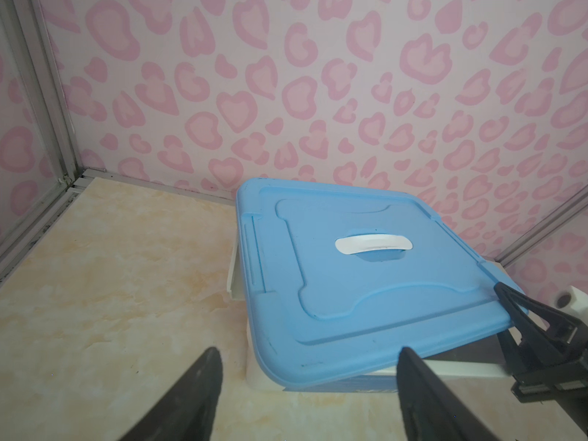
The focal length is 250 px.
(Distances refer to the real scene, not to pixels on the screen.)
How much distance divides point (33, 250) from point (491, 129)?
33.41 inches

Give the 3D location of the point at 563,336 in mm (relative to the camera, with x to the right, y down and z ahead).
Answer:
(271, 108, 233)

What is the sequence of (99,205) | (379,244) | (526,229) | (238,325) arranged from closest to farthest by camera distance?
(379,244) → (238,325) → (99,205) → (526,229)

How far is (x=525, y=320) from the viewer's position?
241mm

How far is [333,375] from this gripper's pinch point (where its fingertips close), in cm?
9.7

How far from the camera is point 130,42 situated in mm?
398

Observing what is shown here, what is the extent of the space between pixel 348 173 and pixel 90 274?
50.0cm

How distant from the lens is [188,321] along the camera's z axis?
0.38m

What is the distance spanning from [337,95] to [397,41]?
125mm

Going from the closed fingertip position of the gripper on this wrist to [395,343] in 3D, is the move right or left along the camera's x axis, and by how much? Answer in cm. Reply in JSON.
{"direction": "right", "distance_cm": 8.0}

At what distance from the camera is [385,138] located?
20.29 inches

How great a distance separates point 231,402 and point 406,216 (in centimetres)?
34.5

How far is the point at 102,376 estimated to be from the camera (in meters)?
0.31

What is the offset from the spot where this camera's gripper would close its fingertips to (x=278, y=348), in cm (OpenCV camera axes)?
(-1.5, 3.4, 8.1)

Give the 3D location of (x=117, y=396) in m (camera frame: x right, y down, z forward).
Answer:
(-0.206, 0.193, 0.299)

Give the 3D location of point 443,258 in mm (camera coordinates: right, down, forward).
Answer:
(194, 47, 308)

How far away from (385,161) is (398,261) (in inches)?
12.99

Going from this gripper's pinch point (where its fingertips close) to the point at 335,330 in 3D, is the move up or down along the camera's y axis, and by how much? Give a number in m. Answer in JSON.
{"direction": "down", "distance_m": 0.033}

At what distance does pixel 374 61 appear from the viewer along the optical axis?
1.396 ft

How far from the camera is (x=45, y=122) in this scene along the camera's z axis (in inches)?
17.38

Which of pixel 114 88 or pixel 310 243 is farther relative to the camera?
pixel 114 88

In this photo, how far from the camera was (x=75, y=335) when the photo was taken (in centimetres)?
32.6

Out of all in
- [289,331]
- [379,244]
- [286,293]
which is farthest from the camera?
[379,244]

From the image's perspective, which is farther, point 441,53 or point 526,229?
point 526,229

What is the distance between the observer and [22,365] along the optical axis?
0.29 metres

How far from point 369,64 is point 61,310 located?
579 millimetres

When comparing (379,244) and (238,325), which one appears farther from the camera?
(238,325)
